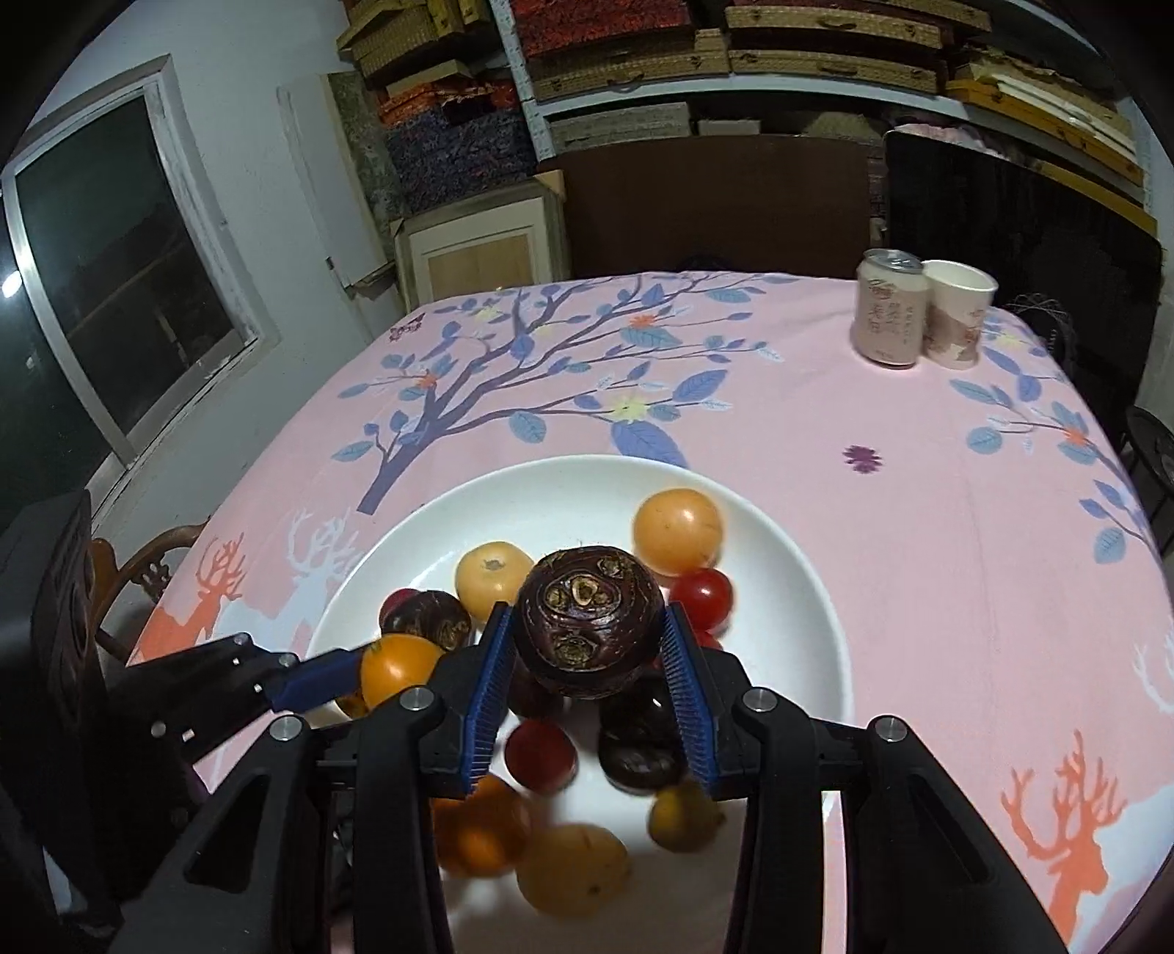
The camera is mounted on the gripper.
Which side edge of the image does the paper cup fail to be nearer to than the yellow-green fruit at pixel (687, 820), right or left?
left
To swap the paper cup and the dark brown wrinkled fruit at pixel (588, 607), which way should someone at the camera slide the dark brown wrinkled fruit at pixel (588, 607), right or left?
right
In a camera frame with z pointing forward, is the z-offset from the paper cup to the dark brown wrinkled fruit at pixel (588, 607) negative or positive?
negative
